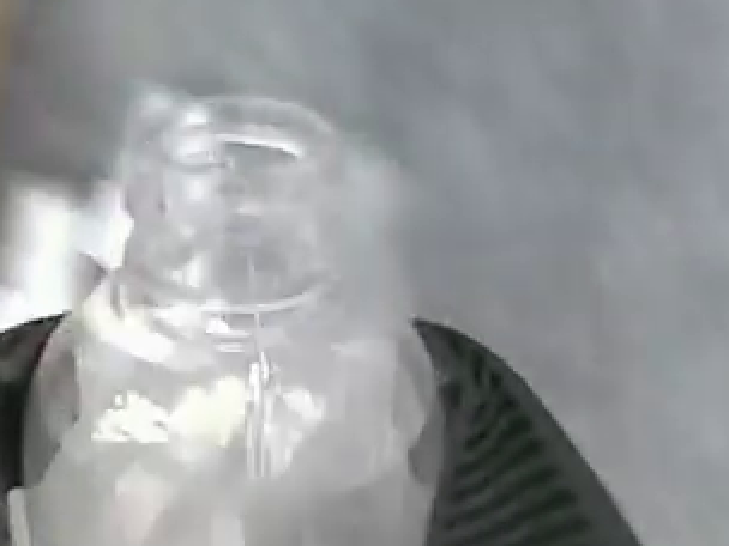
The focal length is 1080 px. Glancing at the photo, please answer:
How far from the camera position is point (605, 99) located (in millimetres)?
279

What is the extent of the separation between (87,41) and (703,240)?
0.17 metres

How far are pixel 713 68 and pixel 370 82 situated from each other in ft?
0.30

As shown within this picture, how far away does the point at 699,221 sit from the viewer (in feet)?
0.94

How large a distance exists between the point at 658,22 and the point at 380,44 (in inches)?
2.88

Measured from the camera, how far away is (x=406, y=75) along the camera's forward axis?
10.53 inches

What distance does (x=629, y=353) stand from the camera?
0.29 m

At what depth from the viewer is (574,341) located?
28.3 centimetres

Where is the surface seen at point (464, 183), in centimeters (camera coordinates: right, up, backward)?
(2.5, 2.3, -27.3)

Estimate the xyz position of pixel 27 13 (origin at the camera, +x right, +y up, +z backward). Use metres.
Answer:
(-0.080, 0.061, -0.248)

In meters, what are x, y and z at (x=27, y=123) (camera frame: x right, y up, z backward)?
(-0.080, 0.035, -0.249)

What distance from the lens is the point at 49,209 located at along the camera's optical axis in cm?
25.2

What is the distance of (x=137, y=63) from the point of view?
0.25m

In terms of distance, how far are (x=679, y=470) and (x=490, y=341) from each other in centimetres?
6.2

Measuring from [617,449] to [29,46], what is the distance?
0.587 feet

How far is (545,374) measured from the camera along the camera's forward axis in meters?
0.28

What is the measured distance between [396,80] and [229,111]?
43 millimetres

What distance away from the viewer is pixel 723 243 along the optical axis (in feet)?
0.95
